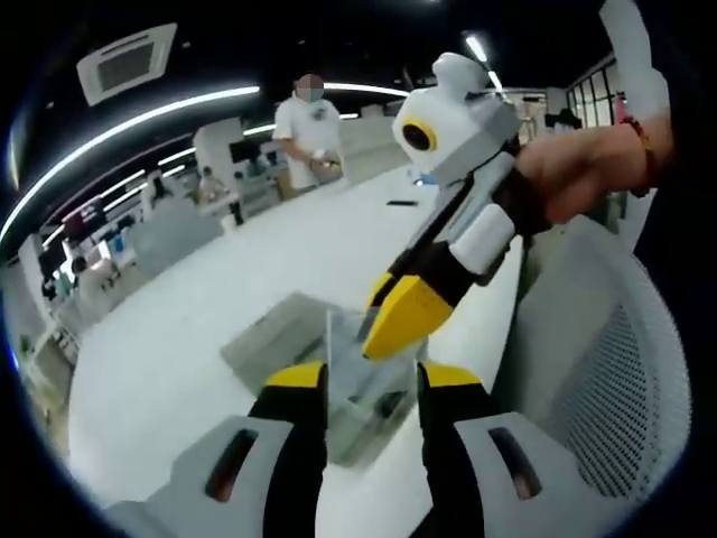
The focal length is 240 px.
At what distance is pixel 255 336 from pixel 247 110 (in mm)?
5134

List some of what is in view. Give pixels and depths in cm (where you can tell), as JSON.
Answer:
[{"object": "long white table", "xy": [202, 325], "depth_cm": 40.3}, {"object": "person", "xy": [308, 129], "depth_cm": 144.8}, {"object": "white mesh chair", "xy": [627, 370]}, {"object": "thin clear divider", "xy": [342, 350]}]

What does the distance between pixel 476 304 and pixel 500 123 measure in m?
0.275

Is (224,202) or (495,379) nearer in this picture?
(495,379)

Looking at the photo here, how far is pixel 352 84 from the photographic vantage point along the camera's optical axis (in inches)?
153.82

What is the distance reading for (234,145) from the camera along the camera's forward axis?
312.5 centimetres

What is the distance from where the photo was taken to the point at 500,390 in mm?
212

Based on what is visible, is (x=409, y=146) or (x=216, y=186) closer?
(x=409, y=146)

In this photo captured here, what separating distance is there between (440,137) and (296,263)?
1.621 feet

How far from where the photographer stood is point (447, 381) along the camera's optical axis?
3.34 inches

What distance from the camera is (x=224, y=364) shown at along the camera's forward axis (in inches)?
11.96

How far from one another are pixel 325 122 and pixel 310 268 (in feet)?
4.657

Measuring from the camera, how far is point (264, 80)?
10.199ft

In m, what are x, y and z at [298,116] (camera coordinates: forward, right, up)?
(1.394, -0.490, 1.027)

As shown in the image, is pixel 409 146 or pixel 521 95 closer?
pixel 409 146

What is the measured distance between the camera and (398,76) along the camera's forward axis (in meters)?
3.967

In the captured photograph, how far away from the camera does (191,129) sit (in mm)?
3182

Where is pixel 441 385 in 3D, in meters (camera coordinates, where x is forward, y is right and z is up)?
(0.083, 0.029, -0.049)
